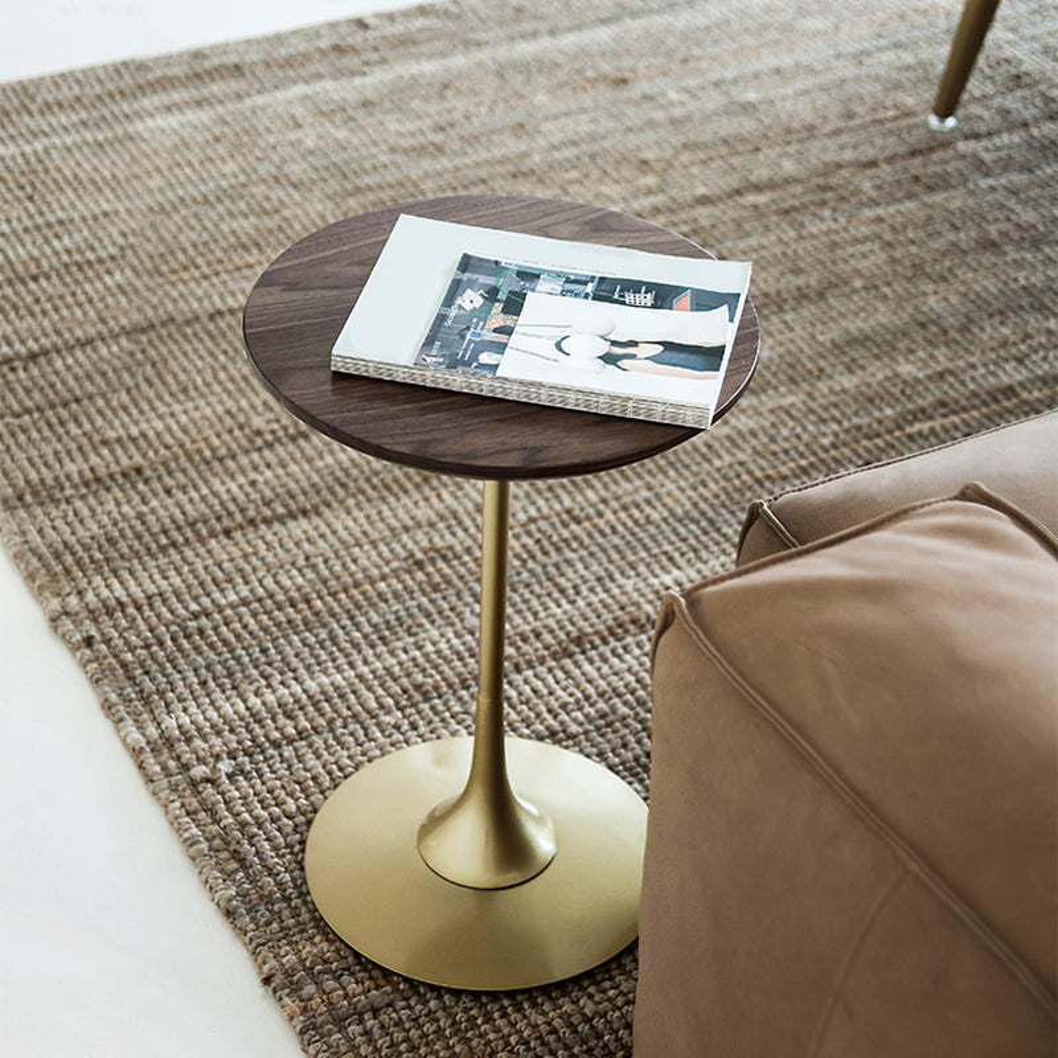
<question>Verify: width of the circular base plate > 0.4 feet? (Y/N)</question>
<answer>Y</answer>
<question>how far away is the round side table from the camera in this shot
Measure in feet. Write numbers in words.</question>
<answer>six feet</answer>
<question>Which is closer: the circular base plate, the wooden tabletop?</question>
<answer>the wooden tabletop</answer>
